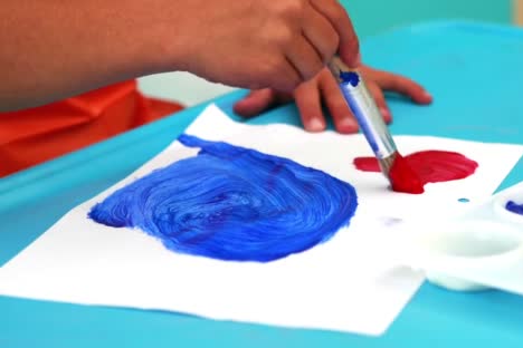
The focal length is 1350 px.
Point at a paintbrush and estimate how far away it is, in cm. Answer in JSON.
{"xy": [374, 128], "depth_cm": 66.8}
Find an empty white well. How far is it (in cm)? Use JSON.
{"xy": [465, 250], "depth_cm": 57.7}
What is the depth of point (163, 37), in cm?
65.5
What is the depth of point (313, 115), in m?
0.77
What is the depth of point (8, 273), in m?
0.61
